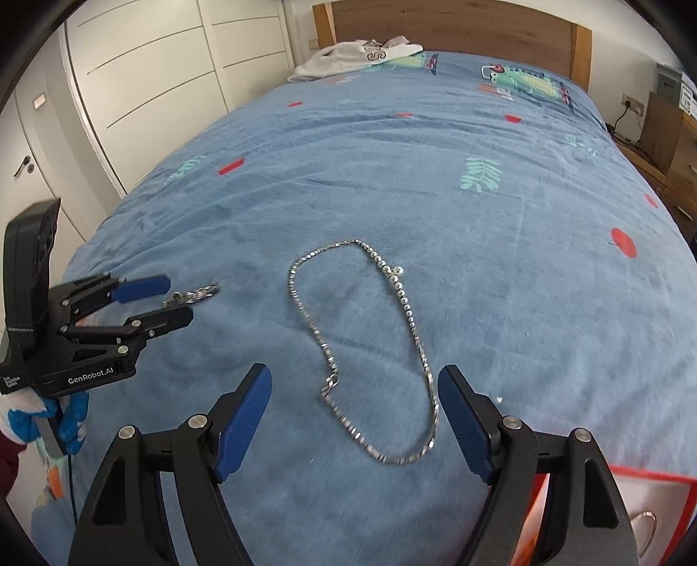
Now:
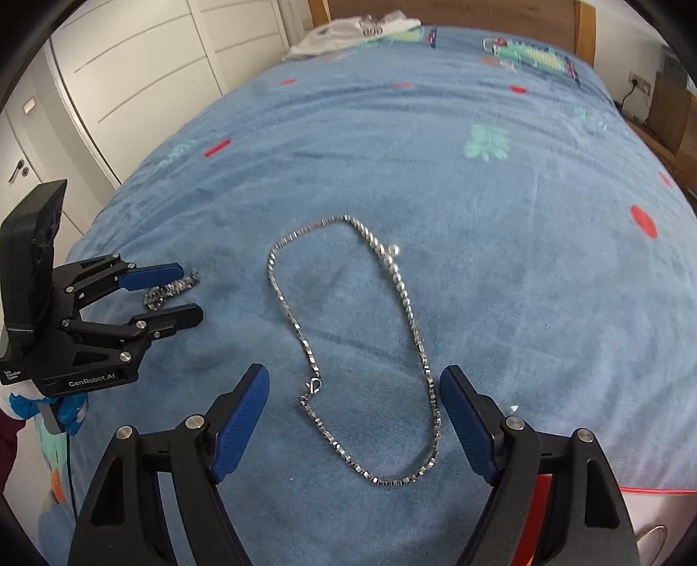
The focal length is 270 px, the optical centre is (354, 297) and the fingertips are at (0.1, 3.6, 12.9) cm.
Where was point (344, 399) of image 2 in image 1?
[358, 391]
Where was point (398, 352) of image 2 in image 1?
[402, 353]
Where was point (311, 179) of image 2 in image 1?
[325, 205]
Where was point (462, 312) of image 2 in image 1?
[455, 322]
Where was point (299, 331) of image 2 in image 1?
[318, 336]
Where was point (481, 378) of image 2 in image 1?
[471, 374]
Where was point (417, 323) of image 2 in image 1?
[417, 330]
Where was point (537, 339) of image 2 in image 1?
[519, 344]
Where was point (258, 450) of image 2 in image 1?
[279, 438]
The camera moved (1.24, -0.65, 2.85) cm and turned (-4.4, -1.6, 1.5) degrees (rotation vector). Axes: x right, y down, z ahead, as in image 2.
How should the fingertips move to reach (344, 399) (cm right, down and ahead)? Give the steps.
Match in image 1: (358, 391)
Lens distortion: small
With the camera's turn undone = (358, 391) rotated by (4.4, 1.6, -1.5) degrees = (368, 368)
Shift in y = 368 - 399 = -31 px
Pixels from centre = 368 - 297 = 71 px
Depth = (focal length · move down - pixels from centre · move ahead) / shift = (270 · (-0.65) - 71 · 2.85) / (-31) = (-175.5 - 202.35) / (-31) = -377.85 / (-31) = 12.2 cm
Right of the camera ≈ -0.5 cm
Down from the camera ≈ 4.9 cm
Offset = (right, down, depth) - fingertips = (-0.5, 4.9, 12.2) - (0.1, 3.6, 12.9) = (-0.6, 1.3, -0.7) cm
If I closed now, would that point be between the fingertips? maybe
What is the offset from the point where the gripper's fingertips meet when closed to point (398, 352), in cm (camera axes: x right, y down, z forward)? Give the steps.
Match in image 1: (402, 353)
Lens distortion: small
With the camera's turn undone = (402, 353) rotated by (4.4, 1.6, -1.5) degrees = (410, 331)
Shift in y = 331 - 352 = -21 px
Pixels from centre = 331 - 297 = 34 px
Depth = (focal length · move down - pixels from centre · move ahead) / shift = (270 · (-0.65) - 34 · 2.85) / (-21) = (-175.5 - 96.9) / (-21) = -272.4 / (-21) = 13.0 cm
Right of the camera = (x - centre x) · depth / focal length = (398 - 354) · 13.0 / 270 = 2.1 cm
Down from the camera = (y - centre y) · depth / focal length = (352 - 297) · 13.0 / 270 = 2.6 cm
Offset = (right, down, depth) - fingertips = (2.1, 2.6, 13.0) - (0.1, 3.6, 12.9) = (2.0, -1.0, 0.1) cm
If I closed now, would that point be between the fingertips? maybe
